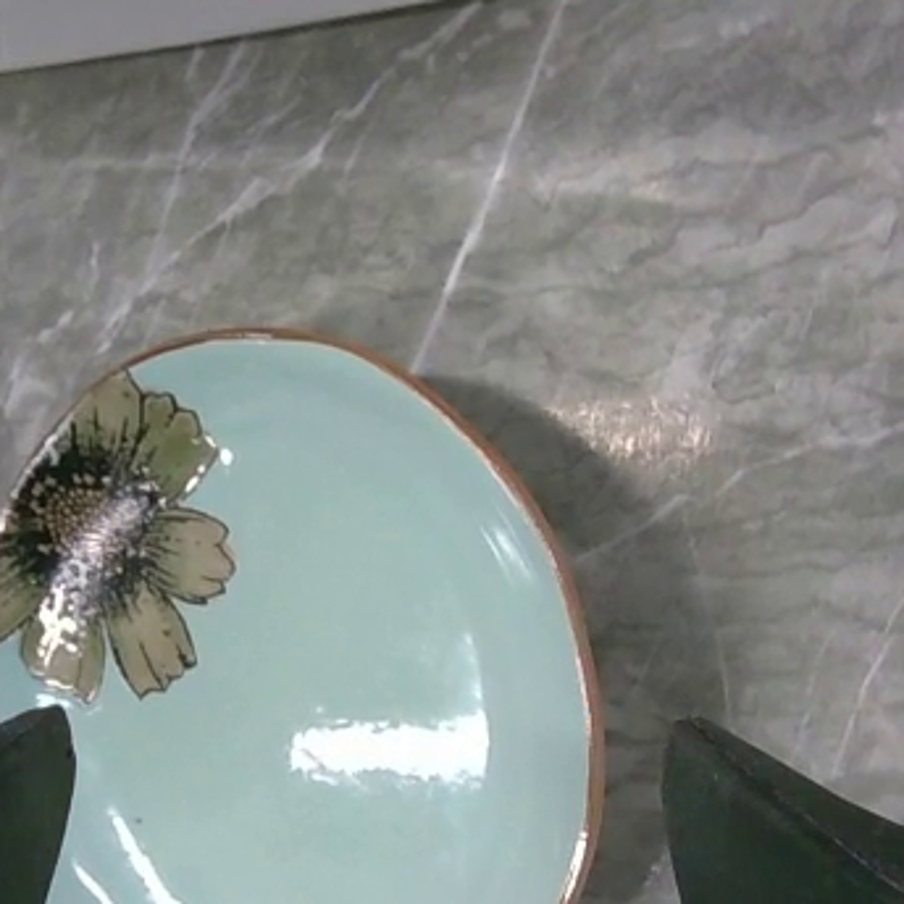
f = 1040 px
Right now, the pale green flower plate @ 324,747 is 125 mm from the gripper tips.
